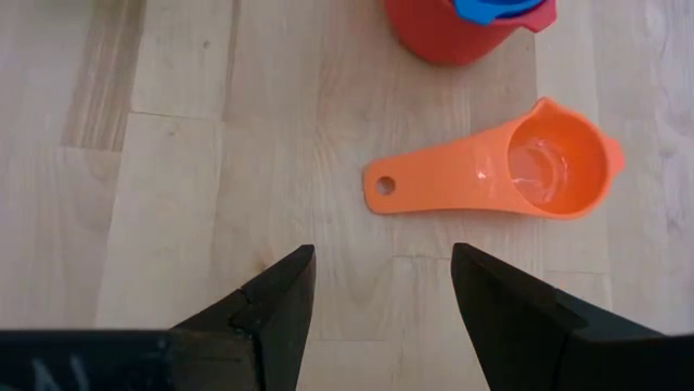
The way the red cup near x=445, y=38 must go, vertically in the frame, to land at the orange cup near x=536, y=167 is down.
With respect to the red cup near x=445, y=38, the fingertips show up on the left side of the frame.
The gripper is, relative to the orange cup near x=536, y=167 in this image, on the left.
